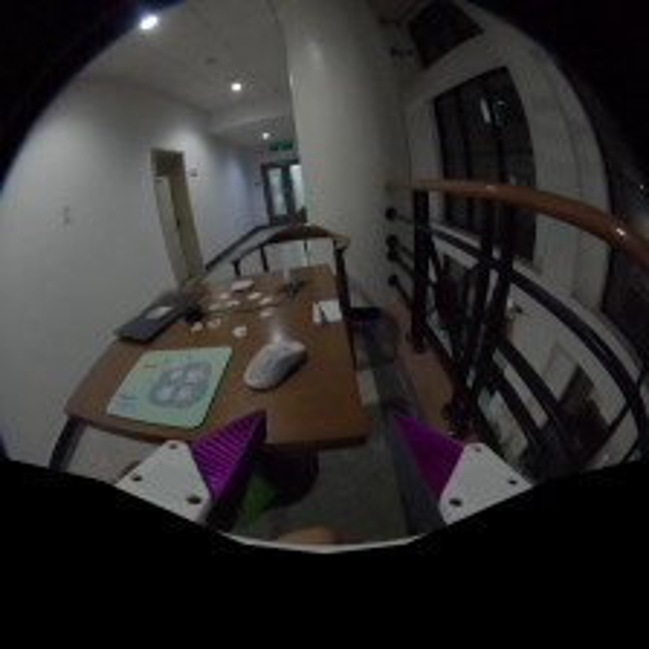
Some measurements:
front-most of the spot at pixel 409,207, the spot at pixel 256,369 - The spot at pixel 256,369.
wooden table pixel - 320,401
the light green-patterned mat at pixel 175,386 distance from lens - 404 mm.
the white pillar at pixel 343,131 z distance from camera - 1281 mm.
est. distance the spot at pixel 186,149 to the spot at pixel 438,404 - 4402 mm.
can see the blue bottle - N.
